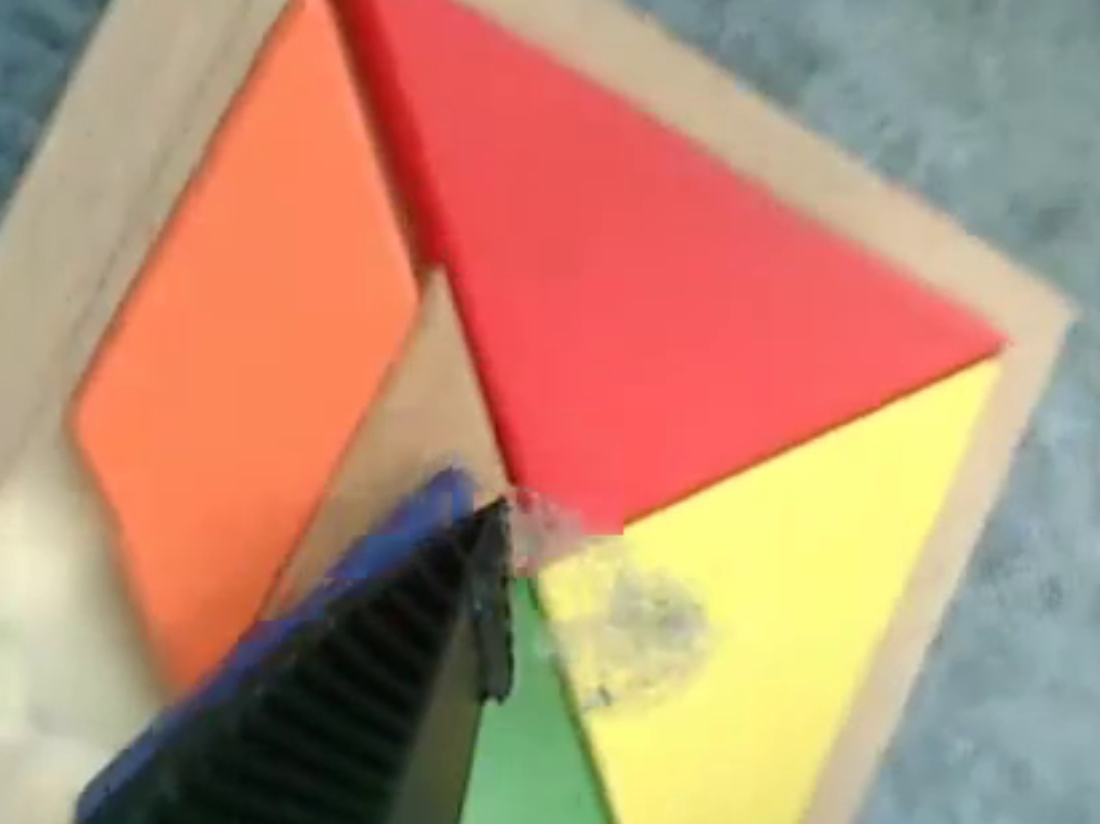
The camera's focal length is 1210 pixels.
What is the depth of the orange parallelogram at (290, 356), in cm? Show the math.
Actual size ≈ 2.5 cm
Edges: (139, 274), (372, 401)
Size in the image = √((372 − 139)² + (401 − 274)²) = 265 px
Depth = focal length × actual size / size in the image = 1210 × 2.5 / 265 = 11.4 cm
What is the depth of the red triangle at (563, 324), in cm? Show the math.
Actual size ≈ 3.9 cm
Edges: (498, 432), (679, 135)
Size in the image = √((679 − 498)² + (432 − 135)²) = 348 px
Depth = focal length × actual size / size in the image = 1210 × 3.9 / 348 = 13.6 cm
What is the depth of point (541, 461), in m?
0.13
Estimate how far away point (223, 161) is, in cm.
11.5
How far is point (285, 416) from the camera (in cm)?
12.0
